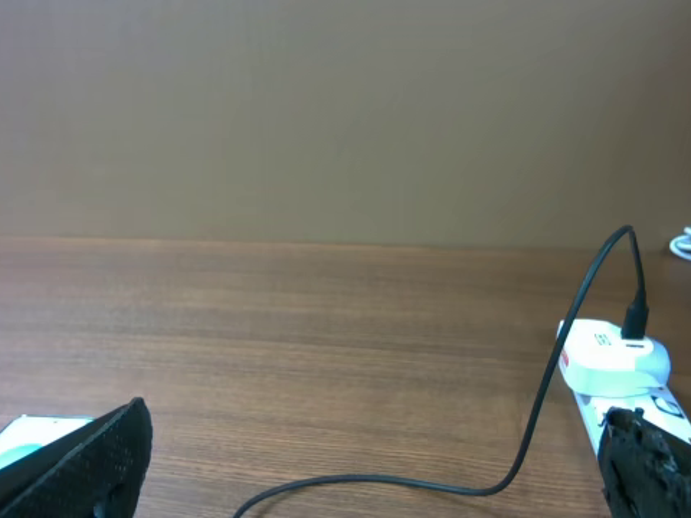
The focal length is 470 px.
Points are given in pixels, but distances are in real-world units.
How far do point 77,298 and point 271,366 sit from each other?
276 millimetres

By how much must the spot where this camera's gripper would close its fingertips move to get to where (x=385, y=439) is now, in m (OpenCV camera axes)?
(0.022, 0.094, 0.236)

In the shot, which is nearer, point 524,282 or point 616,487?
point 616,487

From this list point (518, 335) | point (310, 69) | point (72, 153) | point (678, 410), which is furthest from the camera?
point (72, 153)

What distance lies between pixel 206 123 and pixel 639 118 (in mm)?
534

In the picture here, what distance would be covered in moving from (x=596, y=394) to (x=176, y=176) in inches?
22.36

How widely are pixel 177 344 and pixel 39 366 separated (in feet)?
0.39

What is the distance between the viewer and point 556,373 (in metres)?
0.38

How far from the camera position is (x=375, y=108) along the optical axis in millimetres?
572

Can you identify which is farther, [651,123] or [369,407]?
[651,123]

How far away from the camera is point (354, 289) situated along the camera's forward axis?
0.53 m

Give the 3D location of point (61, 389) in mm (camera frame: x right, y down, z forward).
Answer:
(-235, 108, 402)

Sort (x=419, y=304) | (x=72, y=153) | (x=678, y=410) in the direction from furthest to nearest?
(x=72, y=153) > (x=419, y=304) > (x=678, y=410)

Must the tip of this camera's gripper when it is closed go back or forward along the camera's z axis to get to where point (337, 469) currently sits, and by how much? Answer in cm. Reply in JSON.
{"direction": "forward", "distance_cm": 21.6}

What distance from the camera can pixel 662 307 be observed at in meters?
0.47

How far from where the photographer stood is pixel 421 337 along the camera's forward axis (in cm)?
44.3

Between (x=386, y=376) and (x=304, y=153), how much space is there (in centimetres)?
33.2

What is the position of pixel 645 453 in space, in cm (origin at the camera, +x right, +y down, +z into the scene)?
(5.1, 3.3, 7.6)

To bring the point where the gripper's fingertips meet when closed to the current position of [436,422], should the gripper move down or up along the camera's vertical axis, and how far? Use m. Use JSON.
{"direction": "down", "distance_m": 0.087}

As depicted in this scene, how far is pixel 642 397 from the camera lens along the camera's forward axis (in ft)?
1.02

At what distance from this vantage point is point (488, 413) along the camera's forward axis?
0.35 metres

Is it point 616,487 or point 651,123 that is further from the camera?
point 651,123

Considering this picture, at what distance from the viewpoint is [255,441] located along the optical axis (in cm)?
33.7

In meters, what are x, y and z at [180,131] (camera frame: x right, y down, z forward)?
(-0.214, -0.167, 0.625)

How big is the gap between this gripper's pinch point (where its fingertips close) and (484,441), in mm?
264

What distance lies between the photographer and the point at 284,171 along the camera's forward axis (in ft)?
2.05

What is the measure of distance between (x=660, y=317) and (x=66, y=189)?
770mm
